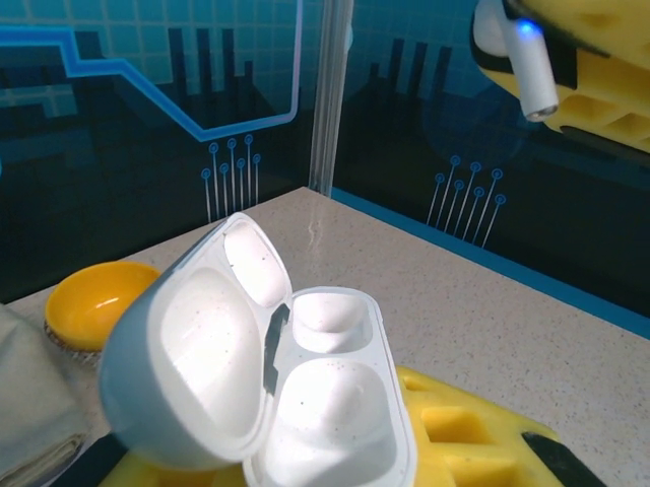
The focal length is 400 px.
[INFO] which farther point 555,427 or the white charging case @ 306,405: point 555,427
[INFO] which farther point 420,242 or point 637,372: point 420,242
[INFO] which farther point 311,383 or point 446,68: point 446,68
